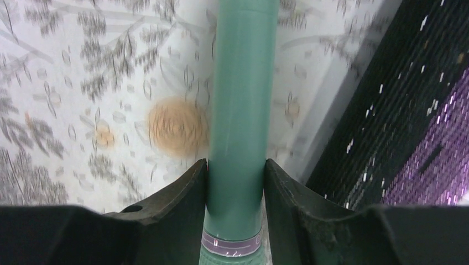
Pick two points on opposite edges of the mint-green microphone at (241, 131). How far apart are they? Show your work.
True span ≈ 3.0 cm
Edge pixels: (211, 130), (267, 133)
Span in pixels = √((267 − 211)² + (133 − 130)²) = 56 px
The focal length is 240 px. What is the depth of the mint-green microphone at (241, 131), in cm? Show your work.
Distance from the camera = focal length × true span ÷ span in pixels = 240 × 3.0 ÷ 56 = 12.9 cm
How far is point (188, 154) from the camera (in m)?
0.161
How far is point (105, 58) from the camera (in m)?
0.151
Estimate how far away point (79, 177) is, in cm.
17.0
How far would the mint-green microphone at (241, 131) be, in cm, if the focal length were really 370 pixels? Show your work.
Distance from the camera = focal length × true span ÷ span in pixels = 370 × 3.0 ÷ 56 = 19.8 cm
